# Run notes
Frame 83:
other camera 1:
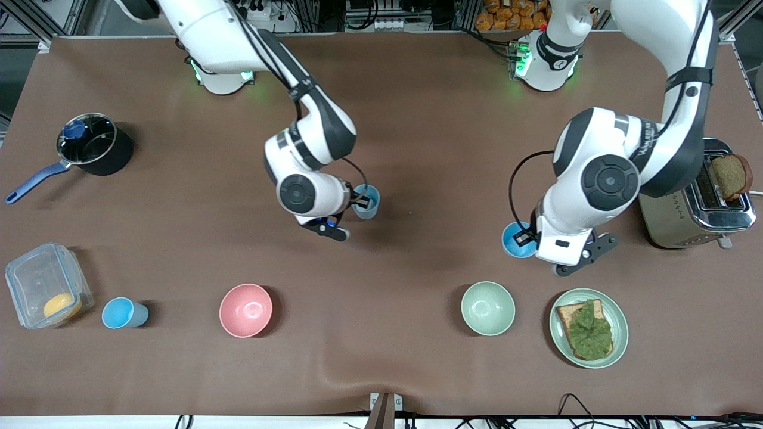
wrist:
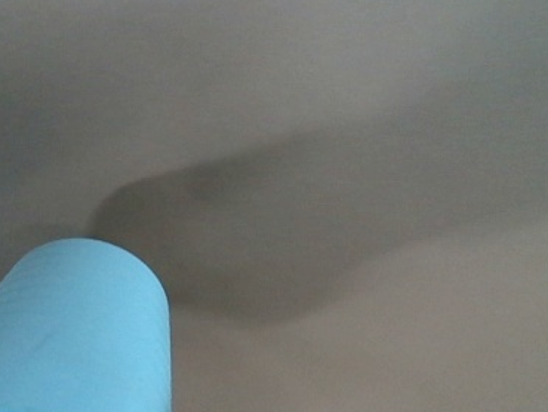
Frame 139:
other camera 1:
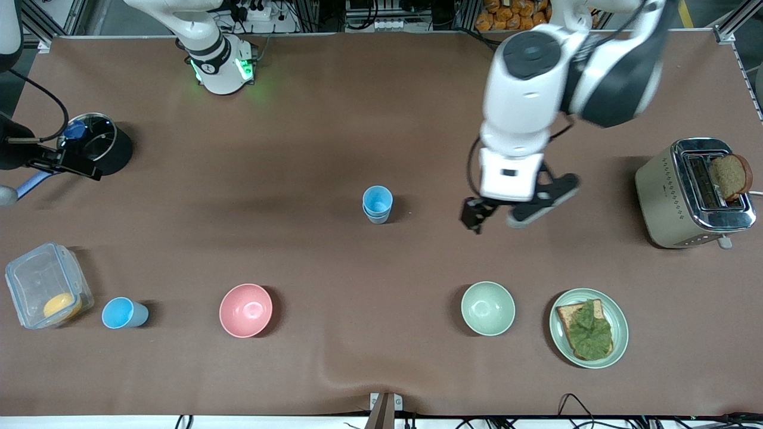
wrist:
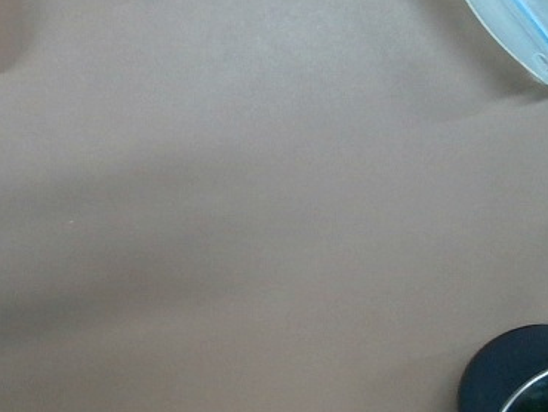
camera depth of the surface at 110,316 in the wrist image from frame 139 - 0.558 m
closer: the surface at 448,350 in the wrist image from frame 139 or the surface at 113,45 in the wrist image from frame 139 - the surface at 113,45 in the wrist image from frame 139
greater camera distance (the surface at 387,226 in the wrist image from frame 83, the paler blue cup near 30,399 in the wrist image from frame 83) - the surface at 387,226 in the wrist image from frame 83
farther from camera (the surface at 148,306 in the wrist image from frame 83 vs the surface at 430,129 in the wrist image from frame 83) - the surface at 430,129 in the wrist image from frame 83
